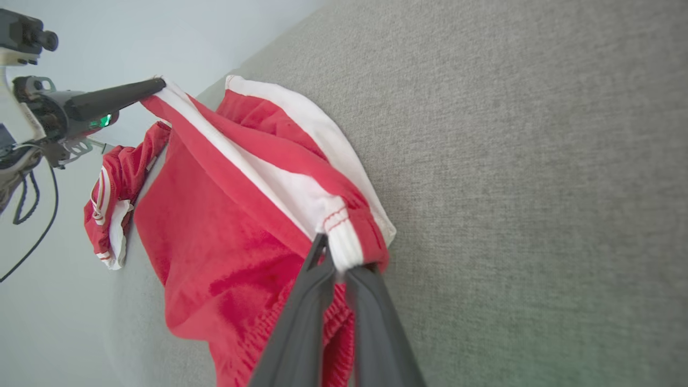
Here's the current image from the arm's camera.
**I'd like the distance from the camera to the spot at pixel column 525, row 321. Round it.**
~8cm

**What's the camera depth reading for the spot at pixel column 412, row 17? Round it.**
~16cm

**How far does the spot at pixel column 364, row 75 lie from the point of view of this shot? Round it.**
~16cm

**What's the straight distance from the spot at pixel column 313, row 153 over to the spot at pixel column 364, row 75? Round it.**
~6cm

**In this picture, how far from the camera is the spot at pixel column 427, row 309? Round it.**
~10cm

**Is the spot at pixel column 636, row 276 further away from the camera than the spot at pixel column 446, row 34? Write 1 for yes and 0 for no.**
0

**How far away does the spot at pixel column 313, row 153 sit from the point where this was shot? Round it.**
~14cm

